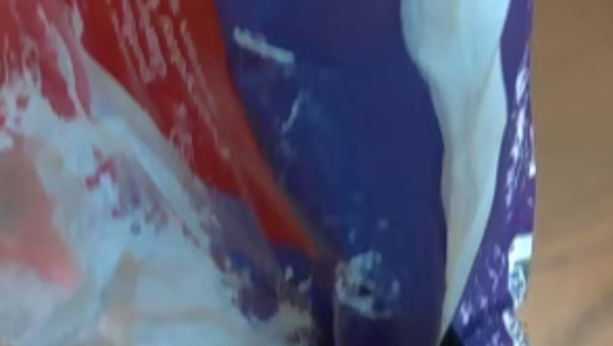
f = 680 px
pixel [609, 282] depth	0.278 meters
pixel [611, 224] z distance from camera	0.274 meters
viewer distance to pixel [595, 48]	0.261 meters
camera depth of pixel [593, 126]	0.266 meters
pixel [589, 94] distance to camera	0.264 meters
